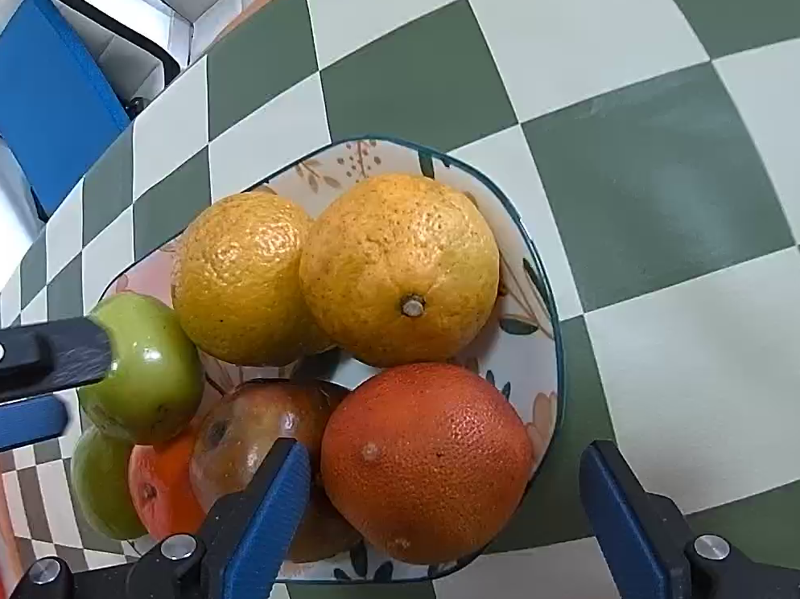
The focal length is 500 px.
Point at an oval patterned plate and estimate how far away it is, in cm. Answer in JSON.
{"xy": [515, 350], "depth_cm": 15.2}
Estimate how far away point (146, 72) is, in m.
0.801
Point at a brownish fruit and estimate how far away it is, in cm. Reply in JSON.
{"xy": [426, 456], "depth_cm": 10.6}
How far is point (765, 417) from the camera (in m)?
0.134
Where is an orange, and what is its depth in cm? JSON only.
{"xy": [162, 493], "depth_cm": 16.2}
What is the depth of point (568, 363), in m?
0.162
